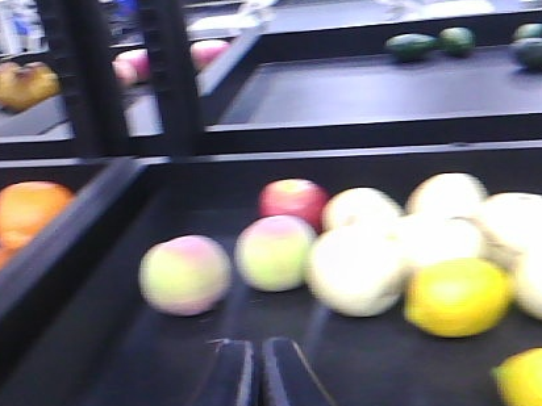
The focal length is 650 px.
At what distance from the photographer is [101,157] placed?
2.981 ft

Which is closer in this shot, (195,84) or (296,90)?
(195,84)

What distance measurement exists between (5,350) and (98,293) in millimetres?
124

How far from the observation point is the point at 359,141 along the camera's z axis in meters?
0.898

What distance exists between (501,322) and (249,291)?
242 millimetres

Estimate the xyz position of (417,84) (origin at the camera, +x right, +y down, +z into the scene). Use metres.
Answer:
(0.284, -0.230, 1.292)

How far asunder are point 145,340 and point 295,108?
0.715 meters

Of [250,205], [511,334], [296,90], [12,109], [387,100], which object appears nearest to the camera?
[511,334]

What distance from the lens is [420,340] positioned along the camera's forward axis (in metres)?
0.563

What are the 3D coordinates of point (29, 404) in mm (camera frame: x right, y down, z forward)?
(-194, 162, 517)

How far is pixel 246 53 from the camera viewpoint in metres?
1.437

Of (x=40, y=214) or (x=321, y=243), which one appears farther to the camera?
(x=40, y=214)

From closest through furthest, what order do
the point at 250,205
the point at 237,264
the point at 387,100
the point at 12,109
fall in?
the point at 237,264, the point at 250,205, the point at 387,100, the point at 12,109

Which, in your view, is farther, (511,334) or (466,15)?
(466,15)

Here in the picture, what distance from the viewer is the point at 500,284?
552 millimetres

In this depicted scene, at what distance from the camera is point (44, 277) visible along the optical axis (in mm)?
595

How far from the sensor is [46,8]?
824 millimetres

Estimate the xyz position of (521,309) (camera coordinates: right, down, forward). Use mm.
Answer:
(223, 95, 587)

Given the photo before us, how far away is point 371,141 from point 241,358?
80.8cm

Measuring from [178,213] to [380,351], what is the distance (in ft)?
1.264

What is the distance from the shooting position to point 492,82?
4.103 ft

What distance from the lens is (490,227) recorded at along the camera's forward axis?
0.624 metres

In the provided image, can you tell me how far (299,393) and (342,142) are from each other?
821mm
